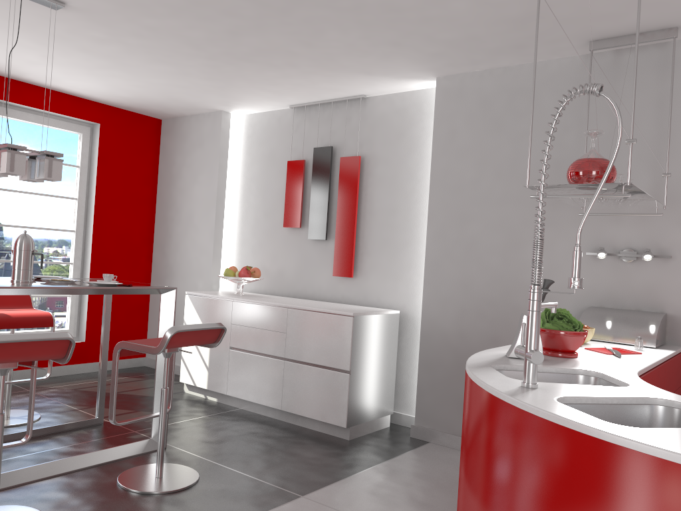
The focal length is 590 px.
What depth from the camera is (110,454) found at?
3.40 meters

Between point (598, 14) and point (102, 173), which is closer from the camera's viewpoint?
point (598, 14)

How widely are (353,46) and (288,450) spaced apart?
2612mm

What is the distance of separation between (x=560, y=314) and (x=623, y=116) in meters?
1.58

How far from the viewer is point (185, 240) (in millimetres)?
5901

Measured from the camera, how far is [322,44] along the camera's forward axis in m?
3.77

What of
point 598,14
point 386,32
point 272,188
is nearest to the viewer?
point 598,14

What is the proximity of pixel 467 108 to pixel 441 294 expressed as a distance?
4.30 ft

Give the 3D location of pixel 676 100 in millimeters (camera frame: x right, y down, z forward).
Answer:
(1897, -876, 3328)

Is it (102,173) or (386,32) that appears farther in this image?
(102,173)

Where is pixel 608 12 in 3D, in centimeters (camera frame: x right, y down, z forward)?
(139, -126, 305)

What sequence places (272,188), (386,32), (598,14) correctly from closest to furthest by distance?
(598,14)
(386,32)
(272,188)

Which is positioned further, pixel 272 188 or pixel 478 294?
pixel 272 188

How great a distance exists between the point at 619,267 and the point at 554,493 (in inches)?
92.8

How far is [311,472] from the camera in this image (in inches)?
134

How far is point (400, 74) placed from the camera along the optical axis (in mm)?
4248

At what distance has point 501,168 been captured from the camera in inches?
155

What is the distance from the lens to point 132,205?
19.7ft

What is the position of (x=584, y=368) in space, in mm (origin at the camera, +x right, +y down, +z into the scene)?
(932, 430, 2250)

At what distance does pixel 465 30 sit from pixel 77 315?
14.5 feet

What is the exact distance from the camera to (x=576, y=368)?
7.33 feet

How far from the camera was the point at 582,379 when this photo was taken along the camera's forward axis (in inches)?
87.1

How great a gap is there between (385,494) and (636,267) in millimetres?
1921
